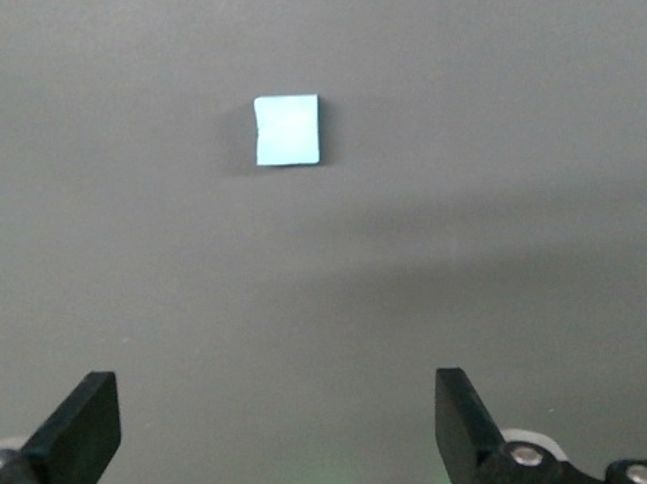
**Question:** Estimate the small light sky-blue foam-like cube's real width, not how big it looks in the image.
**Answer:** From the image, the width of the small light sky-blue foam-like cube is estimated at 2.2 inches.

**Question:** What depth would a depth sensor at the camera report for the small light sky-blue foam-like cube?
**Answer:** In camera coordinates, the small light sky-blue foam-like cube has a depth of 20.2 inches.

